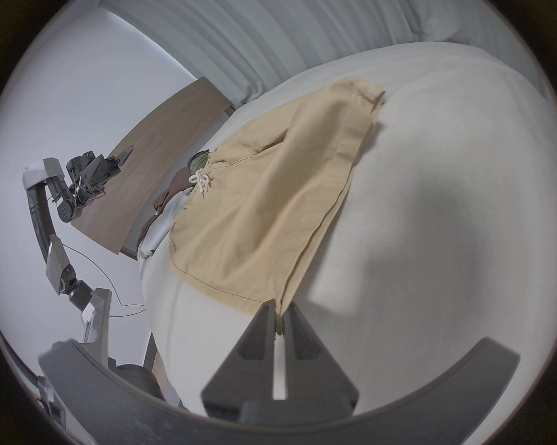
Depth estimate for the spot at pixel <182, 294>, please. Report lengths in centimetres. About 19.7 centimetres
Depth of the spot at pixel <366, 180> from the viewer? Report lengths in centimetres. About 11.2 centimetres
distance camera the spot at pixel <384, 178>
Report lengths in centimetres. About 10.2 centimetres
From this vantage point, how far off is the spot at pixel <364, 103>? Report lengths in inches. About 5.2 inches
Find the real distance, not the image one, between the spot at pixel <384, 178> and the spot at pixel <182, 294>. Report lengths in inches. About 11.5 inches
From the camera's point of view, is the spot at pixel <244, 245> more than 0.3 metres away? No
